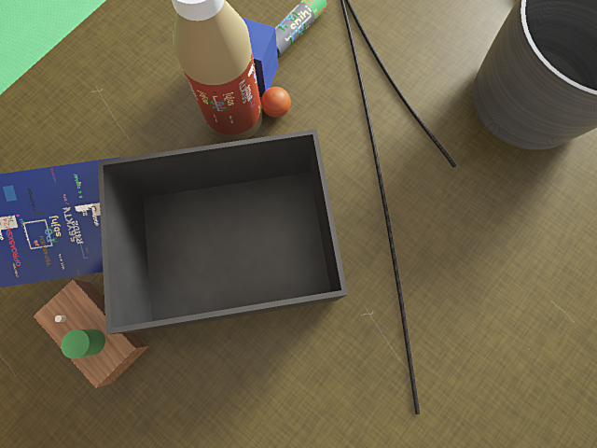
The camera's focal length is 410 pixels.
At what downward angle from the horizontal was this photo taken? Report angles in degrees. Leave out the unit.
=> 76
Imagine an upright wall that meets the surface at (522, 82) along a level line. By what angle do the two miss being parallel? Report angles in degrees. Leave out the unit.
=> 3
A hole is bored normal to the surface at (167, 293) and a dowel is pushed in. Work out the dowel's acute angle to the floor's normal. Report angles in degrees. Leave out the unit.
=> 0
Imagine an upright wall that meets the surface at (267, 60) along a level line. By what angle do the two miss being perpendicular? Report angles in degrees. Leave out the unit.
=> 89
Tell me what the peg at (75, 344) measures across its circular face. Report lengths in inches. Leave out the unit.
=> 0.8
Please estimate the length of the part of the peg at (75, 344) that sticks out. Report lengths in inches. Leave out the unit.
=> 0.9
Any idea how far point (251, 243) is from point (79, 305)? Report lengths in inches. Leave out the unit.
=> 5.4
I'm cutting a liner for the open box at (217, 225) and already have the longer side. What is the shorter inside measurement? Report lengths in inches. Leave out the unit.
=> 4.3
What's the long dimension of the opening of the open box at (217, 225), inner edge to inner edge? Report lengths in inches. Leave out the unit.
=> 5.8
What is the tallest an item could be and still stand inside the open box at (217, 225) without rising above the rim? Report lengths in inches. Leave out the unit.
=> 2.9
